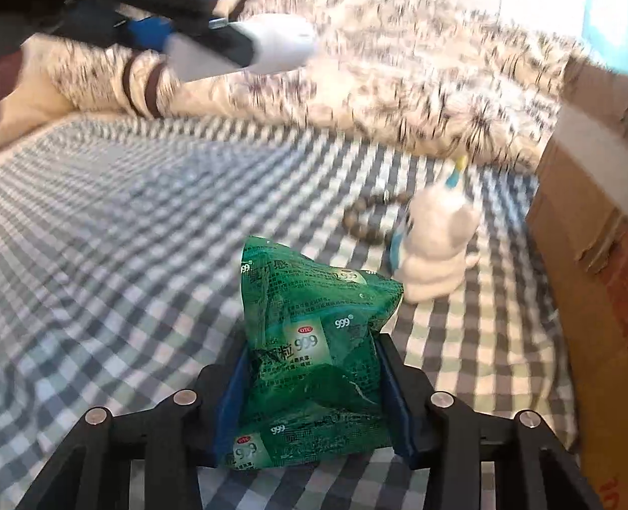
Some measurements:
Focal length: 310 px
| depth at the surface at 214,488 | 3.4 inches. |
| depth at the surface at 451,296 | 6.6 inches. |
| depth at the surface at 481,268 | 7.3 inches. |
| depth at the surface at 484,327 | 5.8 inches. |
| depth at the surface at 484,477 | 3.4 inches. |
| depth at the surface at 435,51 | 16.5 inches. |
